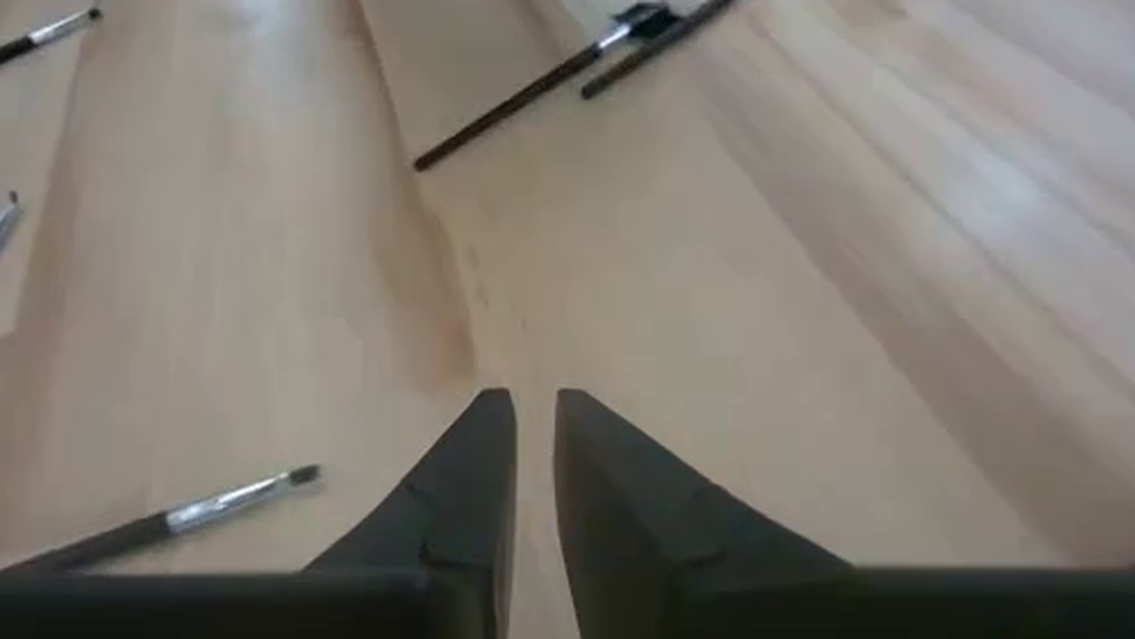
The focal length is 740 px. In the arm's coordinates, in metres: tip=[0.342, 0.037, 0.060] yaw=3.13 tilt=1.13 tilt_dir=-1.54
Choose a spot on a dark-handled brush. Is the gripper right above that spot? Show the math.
Dark-handled brush: pixel (171, 521)
Where the gripper would land: (543, 618)
Gap right in the image ≈ -0.092 m
Gap up in the image ≈ 0.025 m
Image right, in the arm's axes = (cos(yaw), sin(yaw)) = (cos(3.13), sin(3.13)) = (-1.000, 0.012)
Image up, in the arm's axes = (-sin(yaw), cos(yaw)) = (-0.012, -1.000)
Move = gap right * image right + gap up * image up = -0.092 * (-1.000, 0.012) + 0.025 * (-0.012, -1.000) = (0.092, -0.026) m
Target = tip + move = (0.342, 0.037) + (0.092, -0.026) = (0.434, 0.011) m
Length of the move = sqrt(0.092^2 + (-0.026)^2) = 0.096 m
Lined up (within 0.02 m)? 0.096 >= 0.02, so no
